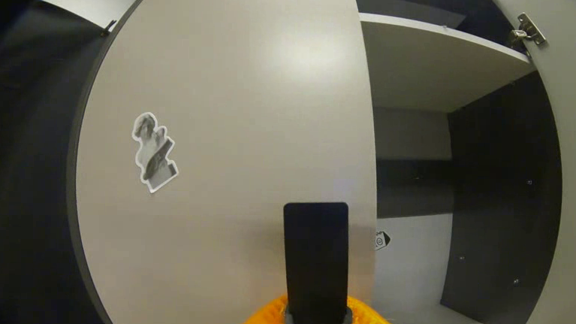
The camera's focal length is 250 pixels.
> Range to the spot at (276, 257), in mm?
about 163 mm
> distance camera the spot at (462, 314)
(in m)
about 0.268 m
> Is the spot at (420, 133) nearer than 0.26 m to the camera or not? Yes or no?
no
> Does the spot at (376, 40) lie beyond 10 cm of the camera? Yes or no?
yes
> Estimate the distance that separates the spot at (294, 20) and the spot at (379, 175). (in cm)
about 34.4 cm
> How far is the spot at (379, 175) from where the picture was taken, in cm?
about 42.4 cm
